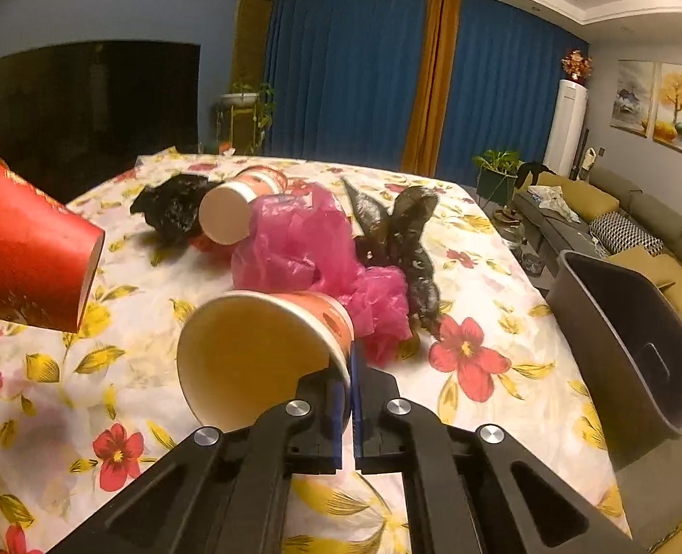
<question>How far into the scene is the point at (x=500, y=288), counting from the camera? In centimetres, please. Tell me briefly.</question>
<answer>The depth is 28.5 centimetres.</answer>
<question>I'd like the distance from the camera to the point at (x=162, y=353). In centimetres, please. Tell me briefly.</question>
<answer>Depth: 17.9 centimetres.</answer>
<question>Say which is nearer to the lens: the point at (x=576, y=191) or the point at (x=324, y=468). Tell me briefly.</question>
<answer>The point at (x=324, y=468), it seems.</answer>
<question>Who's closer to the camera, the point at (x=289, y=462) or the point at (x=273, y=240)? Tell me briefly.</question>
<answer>It's the point at (x=289, y=462).</answer>
